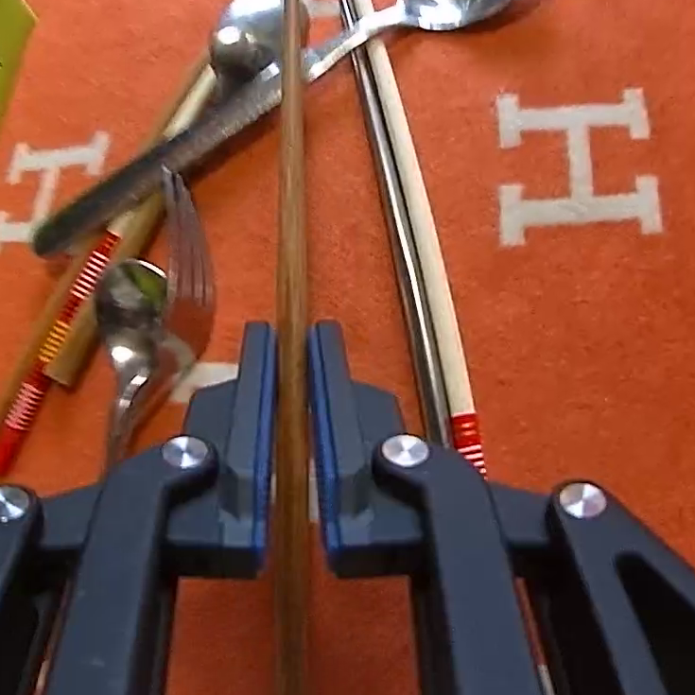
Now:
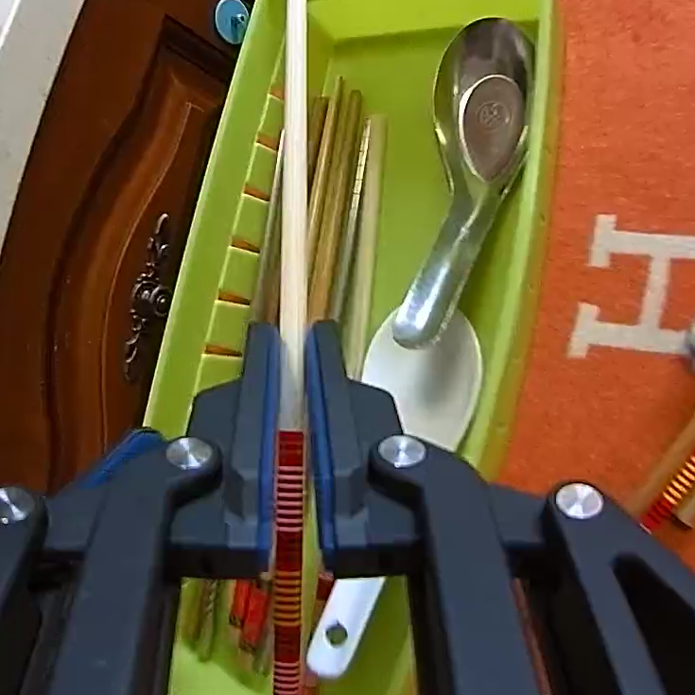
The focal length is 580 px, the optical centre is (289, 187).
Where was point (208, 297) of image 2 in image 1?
out of view
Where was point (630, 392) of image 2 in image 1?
[24, 276]
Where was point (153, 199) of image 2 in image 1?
out of view
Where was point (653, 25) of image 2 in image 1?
[93, 0]
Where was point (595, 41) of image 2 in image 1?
[50, 22]
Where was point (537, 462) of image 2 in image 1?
out of view
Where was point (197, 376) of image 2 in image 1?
out of view
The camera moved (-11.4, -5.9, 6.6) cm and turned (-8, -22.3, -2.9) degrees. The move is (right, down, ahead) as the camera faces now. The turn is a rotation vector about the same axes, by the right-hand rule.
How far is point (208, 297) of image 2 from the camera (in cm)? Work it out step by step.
Same point in image 1: out of view, so can't triangulate
Estimated depth ≈ 20.5 cm
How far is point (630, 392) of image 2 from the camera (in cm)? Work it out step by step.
Same point in image 1: (24, 276)
Lens distortion: too large to triangulate
Estimated depth ≈ 13.9 cm
